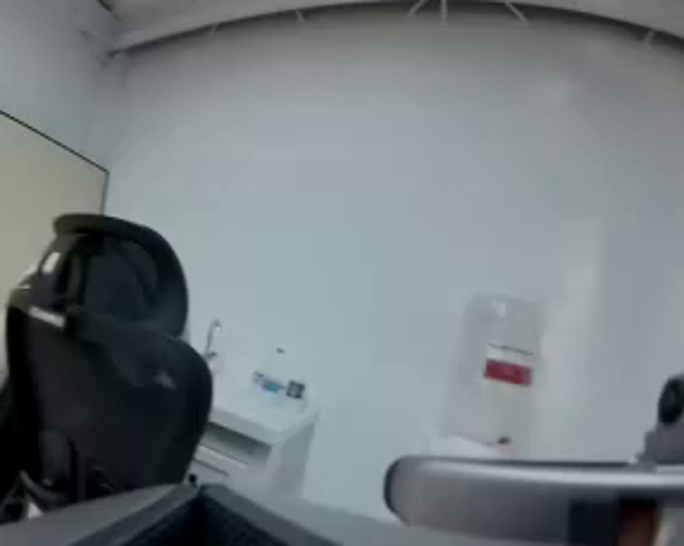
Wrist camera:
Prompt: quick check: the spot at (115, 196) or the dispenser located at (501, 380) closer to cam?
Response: The dispenser located at (501, 380).

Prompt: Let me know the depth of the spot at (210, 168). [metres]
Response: Around 1.519 metres.

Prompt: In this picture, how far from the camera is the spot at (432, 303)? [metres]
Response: Around 1.371 metres.

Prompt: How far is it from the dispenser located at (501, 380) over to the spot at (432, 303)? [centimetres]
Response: Around 35.5 centimetres.

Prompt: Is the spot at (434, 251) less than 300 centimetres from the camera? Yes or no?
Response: Yes.

